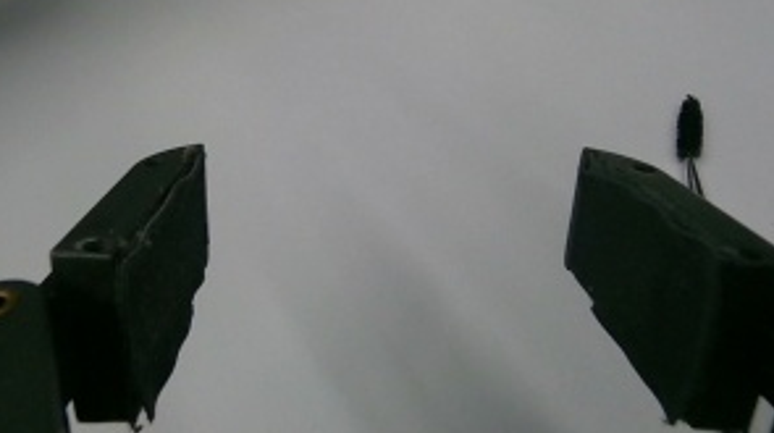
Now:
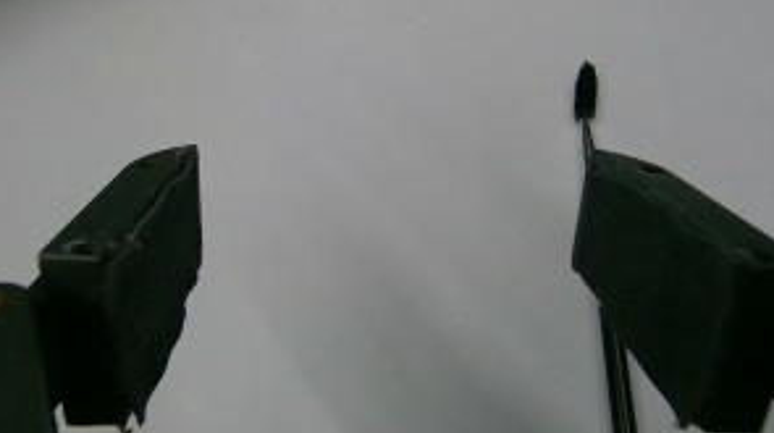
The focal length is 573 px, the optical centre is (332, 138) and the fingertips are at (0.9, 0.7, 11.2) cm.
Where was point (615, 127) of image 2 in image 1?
[722, 167]
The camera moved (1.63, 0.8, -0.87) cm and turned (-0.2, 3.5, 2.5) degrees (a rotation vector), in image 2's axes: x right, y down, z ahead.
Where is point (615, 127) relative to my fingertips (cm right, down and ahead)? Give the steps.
Same point in image 1: (722, 167)
Lens distortion: small
Without the rotation = (722, 167) rotated by (0.2, -3.5, -2.5) degrees = (674, 148)
Parallax in x = 674 - 615 = 59 px
Pixels from centre = 674 - 332 = 342 px
Depth = (focal length · move right - pixels from centre · move ahead) / parallax = (573 · 1.63 - 342 · (-0.87)) / 59 = (933.99 - (-297.54)) / 59 = 1231.53 / 59 = 20.9 cm
Right of the camera = (x - centre x) · depth / focal length = (615 - 332) · 20.9 / 573 = 10.3 cm
Down from the camera = (y - centre y) · depth / focal length = (127 - 138) · 20.9 / 573 = -0.4 cm
From the fingertips = (right, down, depth) - fingertips = (10.3, -0.4, 20.9) - (0.9, 0.7, 11.2) = (9.4, -1.1, 9.7) cm
Between the fingers? no
